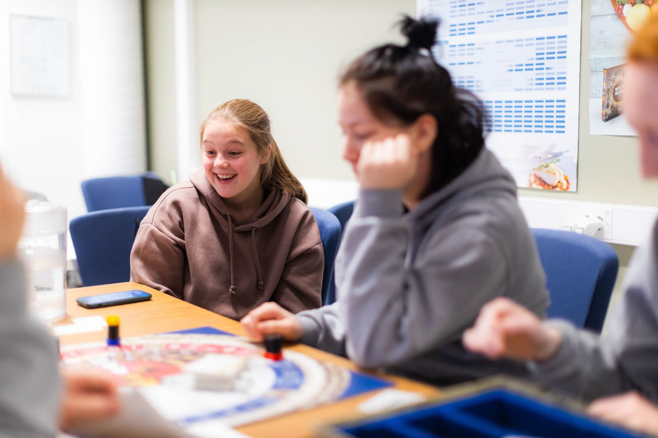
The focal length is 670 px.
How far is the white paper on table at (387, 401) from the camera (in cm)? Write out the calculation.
Edges: (357, 409), (420, 394)
Real span ≈ 9.6 cm
Span in pixels = √((420 - 357)² + (409 - 394)²) = 65 px
Distance from the camera = focal length · real span / span in pixels = 670 · 9.6 / 65 = 99.0 cm
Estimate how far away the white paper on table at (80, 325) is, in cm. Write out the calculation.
Edges: (53, 329), (106, 322)
Real span ≈ 11.5 cm
Span in pixels = √((106 - 53)² + (329 - 322)²) = 53 px
Distance from the camera = focal length · real span / span in pixels = 670 · 11.5 / 53 = 145.4 cm
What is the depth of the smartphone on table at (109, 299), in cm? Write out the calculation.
Edges: (78, 304), (149, 294)
Real span ≈ 17.6 cm
Span in pixels = √((149 - 78)² + (304 - 294)²) = 72 px
Distance from the camera = focal length · real span / span in pixels = 670 · 17.6 / 72 = 163.8 cm
